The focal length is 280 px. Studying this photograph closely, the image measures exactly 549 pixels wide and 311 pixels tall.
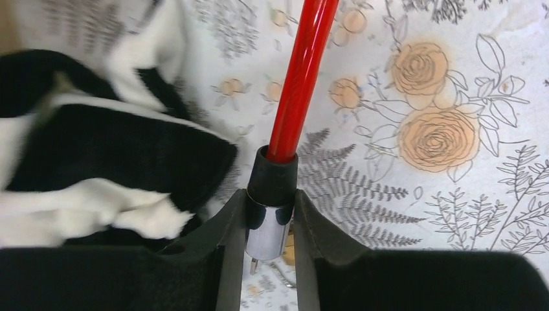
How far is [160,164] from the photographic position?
0.183 metres

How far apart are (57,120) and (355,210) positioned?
200 mm

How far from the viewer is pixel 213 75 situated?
19.2cm

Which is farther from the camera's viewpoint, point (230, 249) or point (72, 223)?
point (72, 223)

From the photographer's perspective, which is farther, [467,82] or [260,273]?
[260,273]

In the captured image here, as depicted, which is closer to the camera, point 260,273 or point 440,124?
point 440,124

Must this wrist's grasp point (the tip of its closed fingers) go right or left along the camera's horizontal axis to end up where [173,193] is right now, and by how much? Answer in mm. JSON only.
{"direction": "left", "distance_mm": 65}

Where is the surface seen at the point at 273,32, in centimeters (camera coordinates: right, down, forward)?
(-0.1, -7.4, 16.4)

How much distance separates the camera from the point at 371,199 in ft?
0.617

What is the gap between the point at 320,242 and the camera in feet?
0.259

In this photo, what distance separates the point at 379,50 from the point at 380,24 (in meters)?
0.012

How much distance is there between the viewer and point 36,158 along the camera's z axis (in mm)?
167

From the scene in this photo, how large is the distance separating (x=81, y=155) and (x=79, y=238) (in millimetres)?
61

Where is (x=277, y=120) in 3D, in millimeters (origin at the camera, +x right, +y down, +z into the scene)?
(1, -16, 122)

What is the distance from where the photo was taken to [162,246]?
0.720ft

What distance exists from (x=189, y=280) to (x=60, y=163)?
0.526ft

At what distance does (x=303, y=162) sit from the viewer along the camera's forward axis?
19.5cm

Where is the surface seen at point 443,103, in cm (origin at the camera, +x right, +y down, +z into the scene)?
(8.9, -2.9, 14.7)

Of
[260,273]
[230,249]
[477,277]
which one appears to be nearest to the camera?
[477,277]

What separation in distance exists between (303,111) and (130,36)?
0.353 feet

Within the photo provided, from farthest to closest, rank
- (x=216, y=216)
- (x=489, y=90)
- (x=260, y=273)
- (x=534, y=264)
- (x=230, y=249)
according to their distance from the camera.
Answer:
1. (x=260, y=273)
2. (x=534, y=264)
3. (x=489, y=90)
4. (x=216, y=216)
5. (x=230, y=249)

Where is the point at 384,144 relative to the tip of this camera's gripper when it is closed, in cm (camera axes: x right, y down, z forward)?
(6.8, -2.7, 1.9)

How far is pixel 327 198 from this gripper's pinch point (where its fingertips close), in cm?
6.6

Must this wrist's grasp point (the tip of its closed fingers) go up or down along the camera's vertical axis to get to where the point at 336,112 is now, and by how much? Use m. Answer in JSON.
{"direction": "up", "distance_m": 0.047}

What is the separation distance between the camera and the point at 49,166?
162mm

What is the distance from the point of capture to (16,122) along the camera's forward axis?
0.170 m

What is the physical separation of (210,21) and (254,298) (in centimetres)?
26.2
